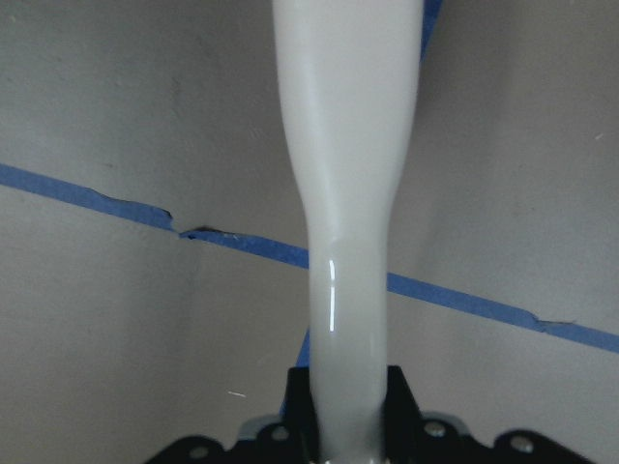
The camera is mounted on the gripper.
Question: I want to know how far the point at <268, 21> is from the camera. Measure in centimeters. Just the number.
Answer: 18.4

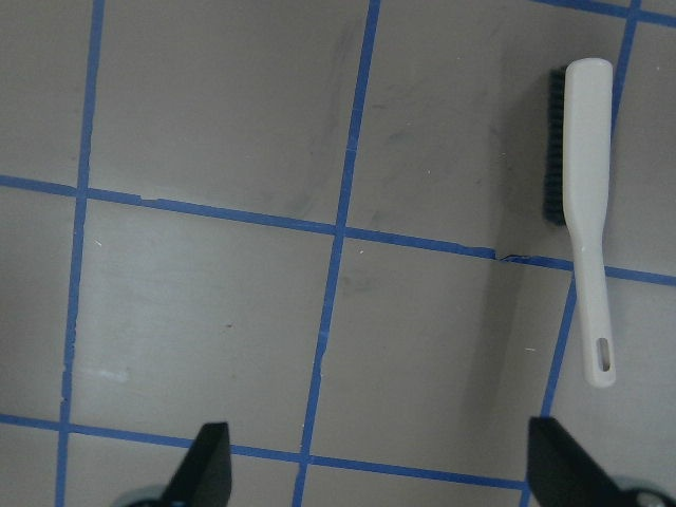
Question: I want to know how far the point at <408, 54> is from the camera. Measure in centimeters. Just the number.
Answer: 44.8

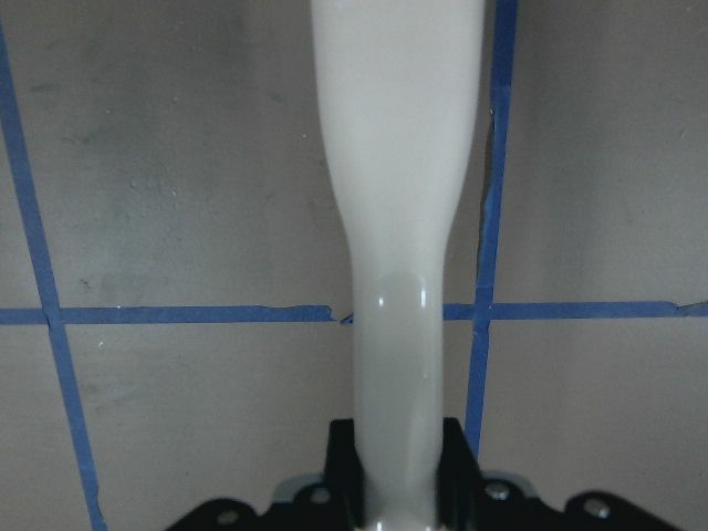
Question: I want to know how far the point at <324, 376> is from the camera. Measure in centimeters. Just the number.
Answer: 29.8

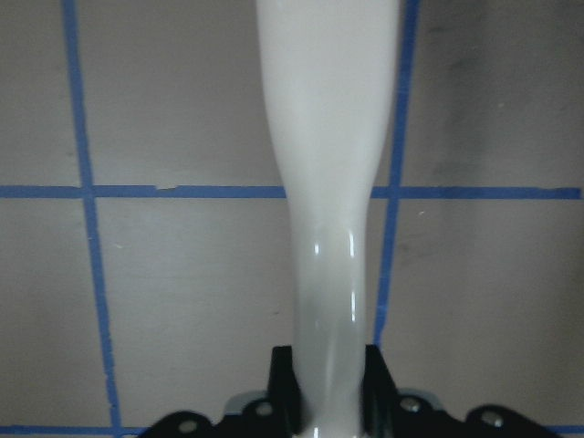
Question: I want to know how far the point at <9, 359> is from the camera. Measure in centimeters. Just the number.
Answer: 38.3

